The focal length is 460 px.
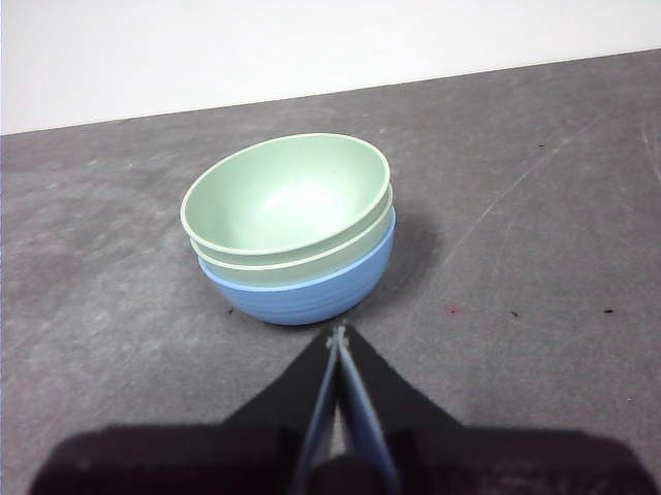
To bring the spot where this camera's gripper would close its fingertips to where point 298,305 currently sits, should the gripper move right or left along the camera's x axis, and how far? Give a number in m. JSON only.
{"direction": "left", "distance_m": 0.023}

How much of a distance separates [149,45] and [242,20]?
16.6 centimetres

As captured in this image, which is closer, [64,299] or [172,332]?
[172,332]

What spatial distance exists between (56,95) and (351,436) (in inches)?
36.96

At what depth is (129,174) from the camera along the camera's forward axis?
0.605m

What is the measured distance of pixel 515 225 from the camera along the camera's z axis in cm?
36.6

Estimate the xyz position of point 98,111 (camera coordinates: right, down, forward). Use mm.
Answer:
(-431, -241, 840)

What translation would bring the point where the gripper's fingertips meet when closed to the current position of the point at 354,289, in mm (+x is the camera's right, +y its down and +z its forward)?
(10, 1, 148)

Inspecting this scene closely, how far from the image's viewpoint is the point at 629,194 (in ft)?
1.219

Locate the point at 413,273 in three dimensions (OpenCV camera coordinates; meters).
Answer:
(0.055, 0.020, 0.340)

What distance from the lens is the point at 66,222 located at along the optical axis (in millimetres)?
518

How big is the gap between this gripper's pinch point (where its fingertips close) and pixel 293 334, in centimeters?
18.2

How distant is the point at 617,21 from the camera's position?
633 millimetres

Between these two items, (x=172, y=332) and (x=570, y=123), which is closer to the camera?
(x=172, y=332)

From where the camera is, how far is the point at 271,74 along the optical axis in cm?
75.4

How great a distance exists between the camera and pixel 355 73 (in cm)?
73.3

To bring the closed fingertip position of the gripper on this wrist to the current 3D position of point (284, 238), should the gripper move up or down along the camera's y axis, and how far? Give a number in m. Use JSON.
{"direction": "up", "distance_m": 0.031}

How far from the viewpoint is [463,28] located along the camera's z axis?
0.672m

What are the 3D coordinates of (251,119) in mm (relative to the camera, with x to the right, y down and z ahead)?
(-134, -195, 714)

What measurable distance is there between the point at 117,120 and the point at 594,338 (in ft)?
2.759

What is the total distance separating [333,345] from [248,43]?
72.1 cm

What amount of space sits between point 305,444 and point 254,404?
1.3 cm

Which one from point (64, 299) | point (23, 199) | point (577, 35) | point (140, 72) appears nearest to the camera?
point (64, 299)

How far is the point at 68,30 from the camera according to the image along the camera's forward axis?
2.493 feet

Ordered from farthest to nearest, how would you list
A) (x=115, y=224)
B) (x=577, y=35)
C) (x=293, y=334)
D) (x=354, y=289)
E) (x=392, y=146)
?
(x=577, y=35) > (x=392, y=146) > (x=115, y=224) > (x=293, y=334) > (x=354, y=289)

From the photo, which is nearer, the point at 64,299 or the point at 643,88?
the point at 64,299

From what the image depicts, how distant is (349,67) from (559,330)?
22.57 inches
